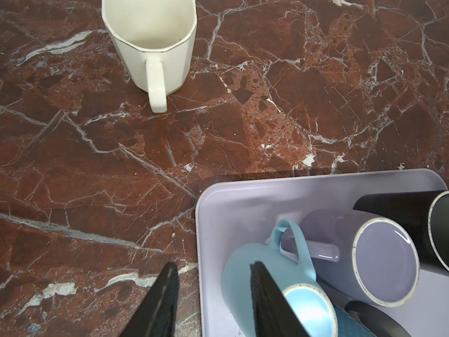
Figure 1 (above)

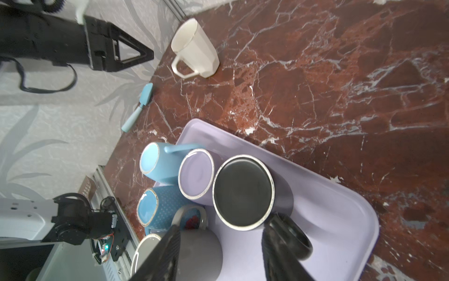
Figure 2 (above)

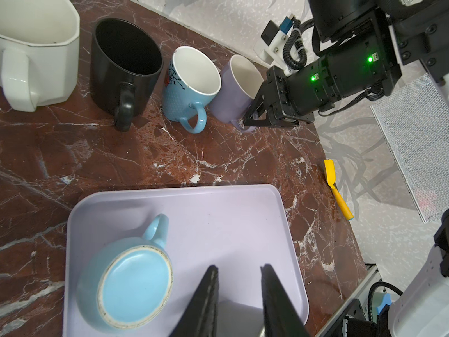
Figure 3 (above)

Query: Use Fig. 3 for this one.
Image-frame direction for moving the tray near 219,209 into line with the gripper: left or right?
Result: right
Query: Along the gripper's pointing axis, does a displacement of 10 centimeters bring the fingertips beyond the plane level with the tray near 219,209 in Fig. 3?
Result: no
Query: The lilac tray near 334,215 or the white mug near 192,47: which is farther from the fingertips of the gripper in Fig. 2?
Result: the white mug
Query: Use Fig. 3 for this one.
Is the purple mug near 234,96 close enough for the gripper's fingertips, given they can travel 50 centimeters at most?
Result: yes
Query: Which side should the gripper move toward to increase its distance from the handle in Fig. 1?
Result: right
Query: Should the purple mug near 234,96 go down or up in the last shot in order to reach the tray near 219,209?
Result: down
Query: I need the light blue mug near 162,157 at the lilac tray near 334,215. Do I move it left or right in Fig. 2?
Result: right
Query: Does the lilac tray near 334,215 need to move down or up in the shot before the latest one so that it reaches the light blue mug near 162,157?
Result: up
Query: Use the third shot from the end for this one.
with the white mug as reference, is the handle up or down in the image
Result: down
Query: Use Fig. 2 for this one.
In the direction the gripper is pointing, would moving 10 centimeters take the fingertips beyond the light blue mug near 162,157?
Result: no
